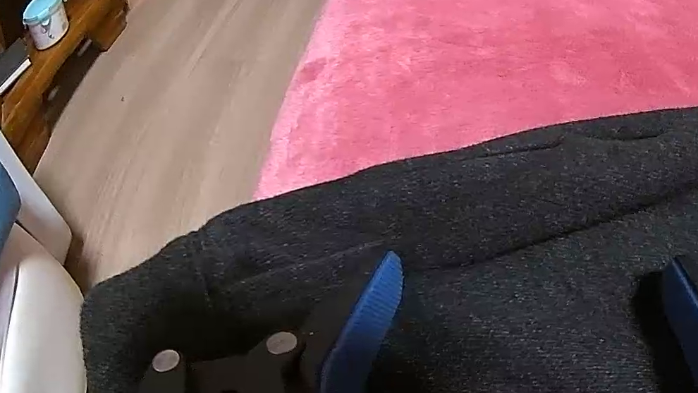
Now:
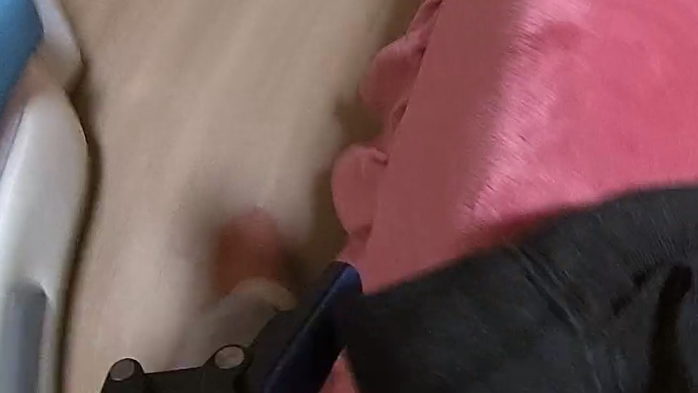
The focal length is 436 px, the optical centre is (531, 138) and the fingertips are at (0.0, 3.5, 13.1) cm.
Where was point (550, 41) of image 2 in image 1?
[302, 79]
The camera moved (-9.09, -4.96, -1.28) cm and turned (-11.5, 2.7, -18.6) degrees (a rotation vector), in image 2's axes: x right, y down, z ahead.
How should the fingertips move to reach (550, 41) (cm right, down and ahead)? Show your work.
Same point in image 1: (302, 79)
Lens distortion: too large to triangulate
Depth by eye ~ 16.0 cm
Right of the camera = (x - centre x) * depth / focal length = (550 - 531) * 16.0 / 436 = 0.7 cm
Down from the camera = (y - centre y) * depth / focal length = (41 - 138) * 16.0 / 436 = -3.6 cm
Offset = (right, down, depth) - fingertips = (0.7, -3.6, 16.0) - (0.0, 3.5, 13.1) = (0.7, -7.1, 2.9) cm
Between the fingers? no
